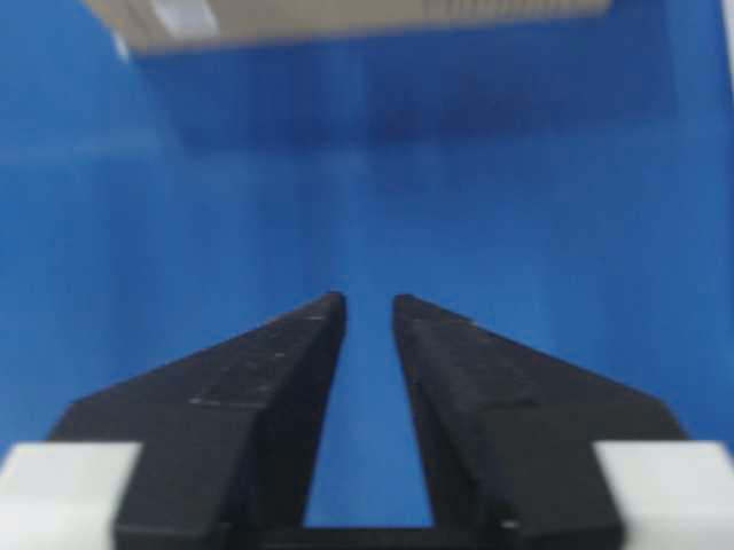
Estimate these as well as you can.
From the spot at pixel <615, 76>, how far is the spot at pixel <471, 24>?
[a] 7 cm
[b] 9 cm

a

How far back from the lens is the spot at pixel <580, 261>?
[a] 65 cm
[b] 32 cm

b

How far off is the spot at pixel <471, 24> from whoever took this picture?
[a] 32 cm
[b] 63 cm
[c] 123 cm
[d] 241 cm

a

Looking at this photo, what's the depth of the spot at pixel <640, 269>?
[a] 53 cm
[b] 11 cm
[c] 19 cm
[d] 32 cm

d

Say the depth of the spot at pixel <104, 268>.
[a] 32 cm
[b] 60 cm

a

